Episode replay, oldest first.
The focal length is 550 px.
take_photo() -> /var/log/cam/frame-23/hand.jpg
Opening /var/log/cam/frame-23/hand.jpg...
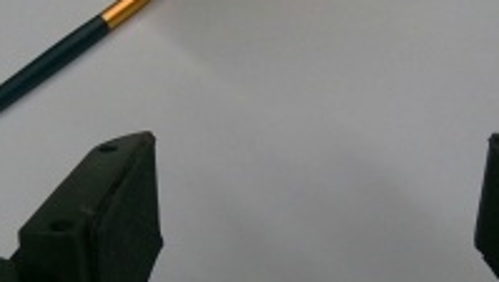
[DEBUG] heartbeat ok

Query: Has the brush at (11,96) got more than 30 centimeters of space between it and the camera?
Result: No.
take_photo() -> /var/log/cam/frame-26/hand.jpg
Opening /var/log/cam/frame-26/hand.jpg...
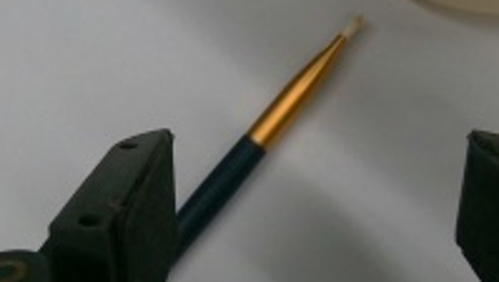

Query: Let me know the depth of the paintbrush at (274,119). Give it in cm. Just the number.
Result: 13.8
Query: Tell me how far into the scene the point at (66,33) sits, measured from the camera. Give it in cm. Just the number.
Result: 16.2
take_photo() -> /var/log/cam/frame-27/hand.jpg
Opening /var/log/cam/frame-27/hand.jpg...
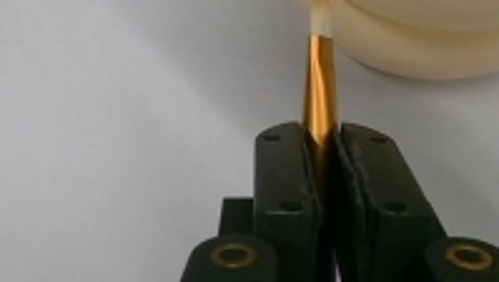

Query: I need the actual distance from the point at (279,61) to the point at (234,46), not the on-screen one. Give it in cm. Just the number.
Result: 1.7
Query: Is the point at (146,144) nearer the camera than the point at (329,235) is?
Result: No.
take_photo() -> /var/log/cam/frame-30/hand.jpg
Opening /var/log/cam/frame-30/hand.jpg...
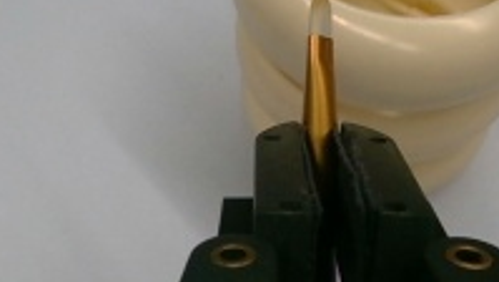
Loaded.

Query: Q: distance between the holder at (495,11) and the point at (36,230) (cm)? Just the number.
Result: 18.6
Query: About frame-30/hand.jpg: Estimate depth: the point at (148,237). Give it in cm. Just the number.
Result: 21.9
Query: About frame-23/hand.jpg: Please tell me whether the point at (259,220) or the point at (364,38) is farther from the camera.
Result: point at (364,38)
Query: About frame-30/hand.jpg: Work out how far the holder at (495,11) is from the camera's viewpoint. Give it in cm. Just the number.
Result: 14.1
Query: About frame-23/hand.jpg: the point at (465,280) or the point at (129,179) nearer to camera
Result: point at (129,179)
